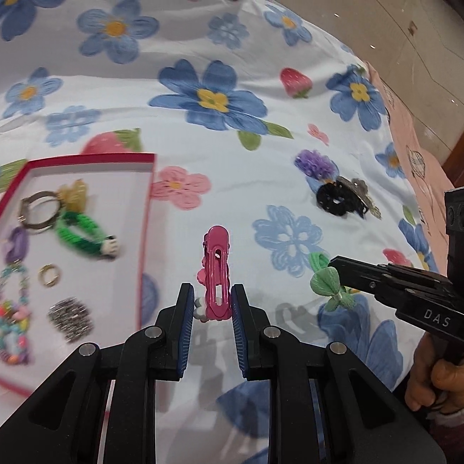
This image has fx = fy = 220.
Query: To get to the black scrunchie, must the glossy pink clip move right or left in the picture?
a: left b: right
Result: b
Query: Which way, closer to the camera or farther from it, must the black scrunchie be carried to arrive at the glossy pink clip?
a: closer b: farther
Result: a
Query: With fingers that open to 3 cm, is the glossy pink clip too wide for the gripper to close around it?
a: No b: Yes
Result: a
